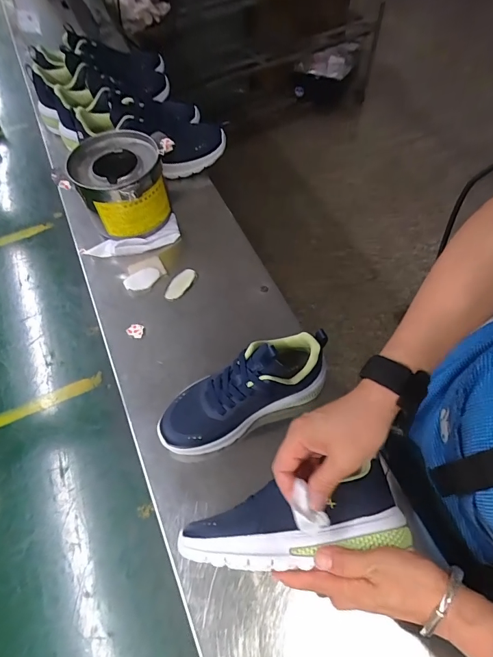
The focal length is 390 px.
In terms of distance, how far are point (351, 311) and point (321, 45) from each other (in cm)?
136.0

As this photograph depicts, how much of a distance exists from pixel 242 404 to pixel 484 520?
0.869 ft

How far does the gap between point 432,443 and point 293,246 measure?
1.082 m

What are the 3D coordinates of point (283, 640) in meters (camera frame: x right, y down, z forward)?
(0.037, 0.312, 0.390)

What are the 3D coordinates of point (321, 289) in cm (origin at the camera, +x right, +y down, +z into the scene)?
(27.4, -14.4, 142.9)

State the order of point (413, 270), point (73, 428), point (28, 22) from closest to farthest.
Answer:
point (73, 428), point (28, 22), point (413, 270)

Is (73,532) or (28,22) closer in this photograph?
(73,532)

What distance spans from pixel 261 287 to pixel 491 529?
15.87 inches

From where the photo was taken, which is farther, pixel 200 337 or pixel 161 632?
pixel 200 337

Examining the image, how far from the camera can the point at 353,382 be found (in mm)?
1246

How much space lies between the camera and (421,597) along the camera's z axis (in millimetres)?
292

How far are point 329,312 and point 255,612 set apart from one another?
1.090m

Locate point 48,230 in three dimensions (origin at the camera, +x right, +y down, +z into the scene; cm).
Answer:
(-36.3, -17.9, 71.7)

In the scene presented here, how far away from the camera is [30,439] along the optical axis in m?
0.520

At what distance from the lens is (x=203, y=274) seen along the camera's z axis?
2.024ft

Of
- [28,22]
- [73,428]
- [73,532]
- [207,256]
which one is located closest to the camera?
[73,532]

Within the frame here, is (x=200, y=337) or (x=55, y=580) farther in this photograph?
(x=200, y=337)

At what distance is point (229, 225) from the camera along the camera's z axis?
2.196 feet

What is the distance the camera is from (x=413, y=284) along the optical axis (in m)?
1.402

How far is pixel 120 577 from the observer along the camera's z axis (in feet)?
1.452

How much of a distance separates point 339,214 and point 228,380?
142.8 centimetres

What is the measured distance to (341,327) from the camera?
134.8cm

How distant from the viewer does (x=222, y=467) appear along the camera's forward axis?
1.574ft
